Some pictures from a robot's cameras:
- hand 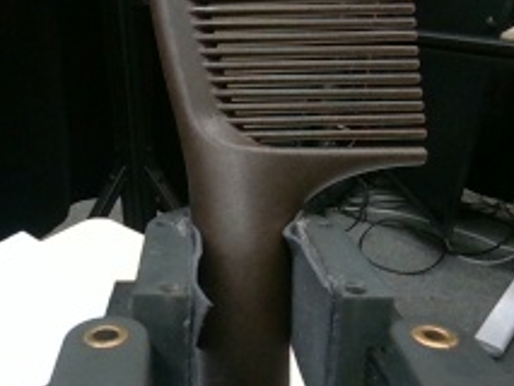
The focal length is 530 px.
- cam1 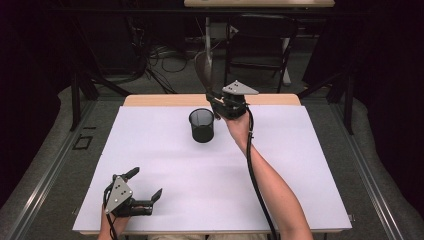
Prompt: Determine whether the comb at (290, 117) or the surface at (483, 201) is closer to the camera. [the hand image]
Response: The comb at (290, 117)

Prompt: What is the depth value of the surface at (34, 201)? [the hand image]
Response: 107.1 centimetres

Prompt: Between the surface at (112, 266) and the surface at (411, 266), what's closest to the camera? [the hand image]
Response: The surface at (112, 266)

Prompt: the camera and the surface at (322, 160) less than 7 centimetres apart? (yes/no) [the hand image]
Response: No

